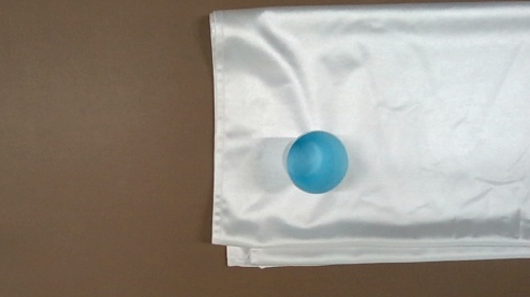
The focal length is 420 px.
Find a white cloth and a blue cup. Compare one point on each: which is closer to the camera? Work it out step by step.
White cloth: at (435, 93), depth ~ 56.7 cm
Blue cup: at (315, 158), depth ~ 48.6 cm
Depths: 48.6 < 56.7
Answer: blue cup
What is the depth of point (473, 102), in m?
0.569
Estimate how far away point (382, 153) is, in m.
0.576
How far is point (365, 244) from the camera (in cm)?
58.5
